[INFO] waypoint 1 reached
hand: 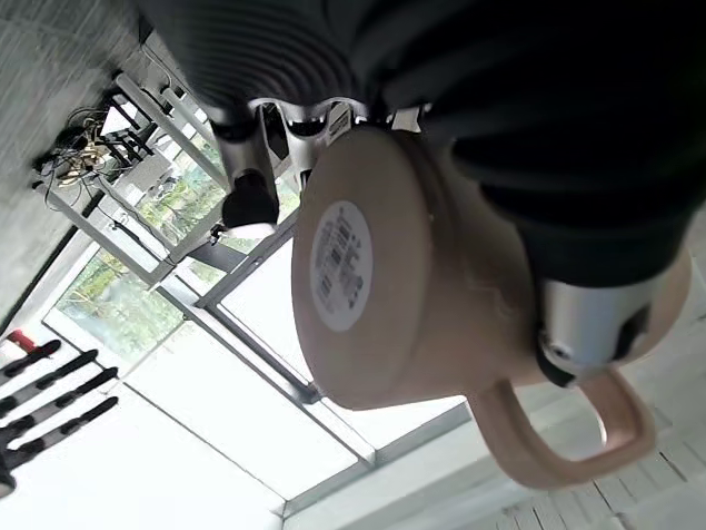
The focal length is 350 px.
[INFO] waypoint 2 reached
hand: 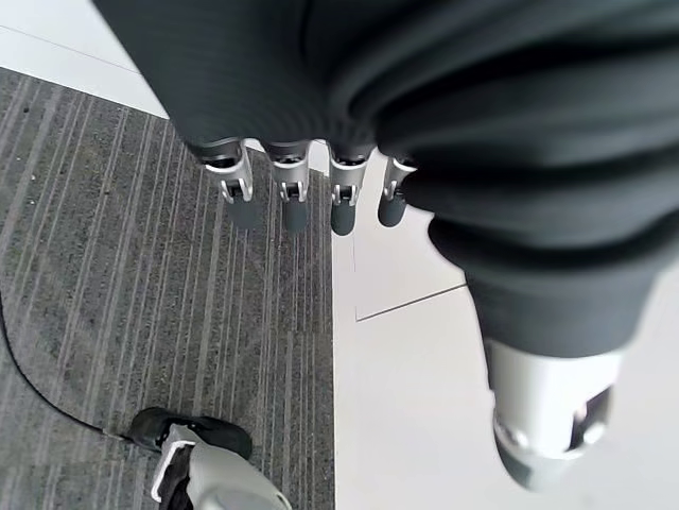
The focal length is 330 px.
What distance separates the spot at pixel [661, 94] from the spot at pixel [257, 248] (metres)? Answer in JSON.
{"estimate_m": 0.664}

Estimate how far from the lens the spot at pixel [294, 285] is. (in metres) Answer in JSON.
{"estimate_m": 0.683}

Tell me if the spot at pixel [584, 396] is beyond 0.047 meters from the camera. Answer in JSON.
{"estimate": true}

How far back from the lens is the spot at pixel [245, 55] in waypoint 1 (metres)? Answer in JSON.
{"estimate_m": 0.086}

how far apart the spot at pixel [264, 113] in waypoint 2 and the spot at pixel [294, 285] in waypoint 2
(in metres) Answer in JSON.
{"estimate_m": 0.615}

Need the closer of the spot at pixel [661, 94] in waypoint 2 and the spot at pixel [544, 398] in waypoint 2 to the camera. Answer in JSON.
{"estimate": "spot at pixel [661, 94] in waypoint 2"}

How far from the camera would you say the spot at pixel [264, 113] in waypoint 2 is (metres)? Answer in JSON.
{"estimate_m": 0.078}

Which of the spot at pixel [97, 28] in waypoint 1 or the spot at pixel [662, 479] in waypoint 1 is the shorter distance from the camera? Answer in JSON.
{"estimate": "spot at pixel [97, 28] in waypoint 1"}

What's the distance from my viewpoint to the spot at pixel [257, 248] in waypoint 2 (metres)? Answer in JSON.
{"estimate_m": 0.669}

